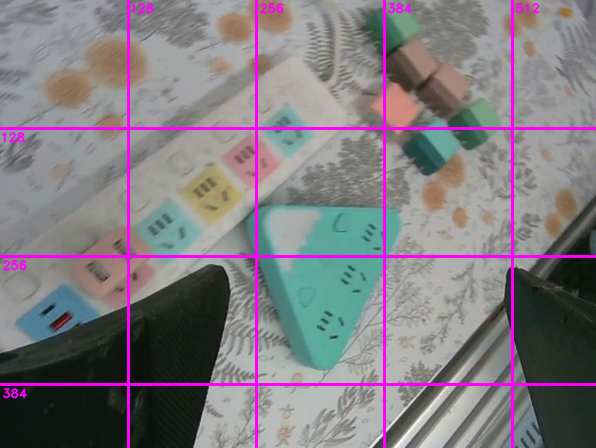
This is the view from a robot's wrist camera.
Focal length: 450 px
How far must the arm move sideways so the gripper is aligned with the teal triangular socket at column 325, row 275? Left: 3.0 centimeters.
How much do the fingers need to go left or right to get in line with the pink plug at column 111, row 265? Left: 14.6 centimeters.
